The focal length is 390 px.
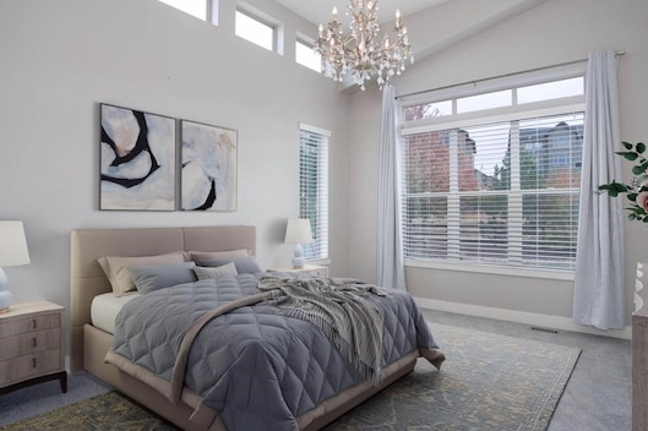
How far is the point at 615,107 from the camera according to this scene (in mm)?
3797

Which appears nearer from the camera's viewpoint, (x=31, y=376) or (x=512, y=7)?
(x=31, y=376)

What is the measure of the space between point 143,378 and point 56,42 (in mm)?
2655

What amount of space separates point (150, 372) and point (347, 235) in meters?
3.99

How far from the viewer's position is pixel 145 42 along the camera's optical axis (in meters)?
3.71

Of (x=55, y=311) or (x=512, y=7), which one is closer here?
(x=55, y=311)

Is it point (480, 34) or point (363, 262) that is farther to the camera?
point (363, 262)

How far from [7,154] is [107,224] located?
85 centimetres

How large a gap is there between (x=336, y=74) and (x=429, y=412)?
254 cm

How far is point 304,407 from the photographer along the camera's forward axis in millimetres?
1982

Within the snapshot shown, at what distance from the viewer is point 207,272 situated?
11.3 feet

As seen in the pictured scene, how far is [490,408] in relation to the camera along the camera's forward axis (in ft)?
8.19

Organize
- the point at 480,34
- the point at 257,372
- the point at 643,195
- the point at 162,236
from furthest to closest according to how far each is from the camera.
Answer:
the point at 480,34 → the point at 162,236 → the point at 257,372 → the point at 643,195

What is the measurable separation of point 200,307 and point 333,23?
7.43 ft

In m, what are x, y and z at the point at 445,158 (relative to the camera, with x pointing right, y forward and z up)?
(1.62, 5.15, 0.76)

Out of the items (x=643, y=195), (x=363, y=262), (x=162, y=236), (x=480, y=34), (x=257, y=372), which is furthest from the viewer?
(x=363, y=262)

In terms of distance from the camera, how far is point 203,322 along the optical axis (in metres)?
2.17

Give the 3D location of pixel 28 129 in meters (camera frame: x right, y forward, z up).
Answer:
(-2.20, 3.05, 0.65)

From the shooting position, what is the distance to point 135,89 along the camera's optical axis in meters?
3.65

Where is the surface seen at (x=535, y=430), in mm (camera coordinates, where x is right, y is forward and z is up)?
(1229, 2226, -1245)

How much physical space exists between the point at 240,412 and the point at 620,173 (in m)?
4.07

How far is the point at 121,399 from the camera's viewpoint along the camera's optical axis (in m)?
2.71

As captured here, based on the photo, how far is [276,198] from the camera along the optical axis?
4967mm
